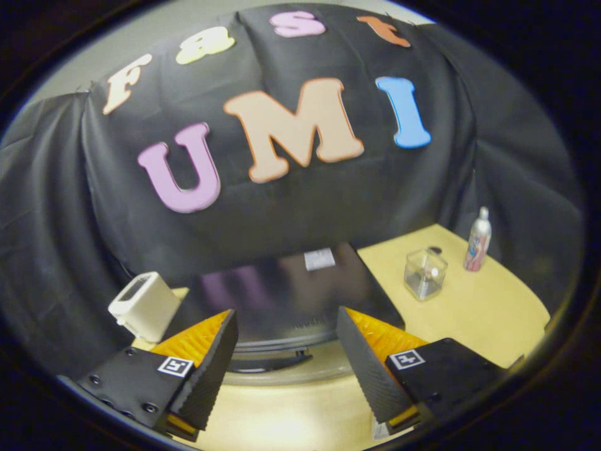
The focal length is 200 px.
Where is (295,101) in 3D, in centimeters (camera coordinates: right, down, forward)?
(-0.7, -44.2, 52.5)

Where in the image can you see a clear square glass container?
(425, 274)

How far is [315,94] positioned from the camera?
20.40 inches

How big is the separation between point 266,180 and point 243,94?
34.0cm

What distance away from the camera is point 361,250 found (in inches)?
28.43

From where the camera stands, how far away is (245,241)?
0.699 metres

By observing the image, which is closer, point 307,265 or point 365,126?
point 307,265

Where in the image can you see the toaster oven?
(282,288)

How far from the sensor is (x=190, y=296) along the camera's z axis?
319 mm

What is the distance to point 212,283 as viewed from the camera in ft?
1.139

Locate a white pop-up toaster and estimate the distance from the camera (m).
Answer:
[144,305], 0.383 m

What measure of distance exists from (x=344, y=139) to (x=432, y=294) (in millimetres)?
562

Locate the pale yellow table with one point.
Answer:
(482, 313)

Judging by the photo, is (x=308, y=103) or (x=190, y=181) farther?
(x=190, y=181)

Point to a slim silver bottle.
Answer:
(478, 240)

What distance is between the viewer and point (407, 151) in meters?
0.611

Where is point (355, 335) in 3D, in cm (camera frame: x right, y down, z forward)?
(3.3, 7.2, 10.0)

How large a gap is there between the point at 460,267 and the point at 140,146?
117.0cm

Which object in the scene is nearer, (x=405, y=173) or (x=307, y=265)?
(x=307, y=265)

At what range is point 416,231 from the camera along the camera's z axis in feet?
2.404

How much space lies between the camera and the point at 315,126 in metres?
0.562
